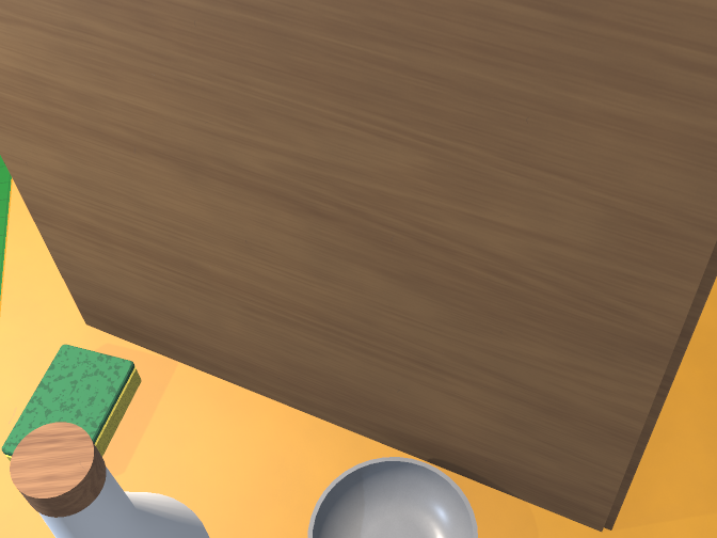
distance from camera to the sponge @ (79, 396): 68.3cm
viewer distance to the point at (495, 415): 57.5cm
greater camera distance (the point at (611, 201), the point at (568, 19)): The point at (611, 201)
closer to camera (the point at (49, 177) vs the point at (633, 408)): The point at (633, 408)
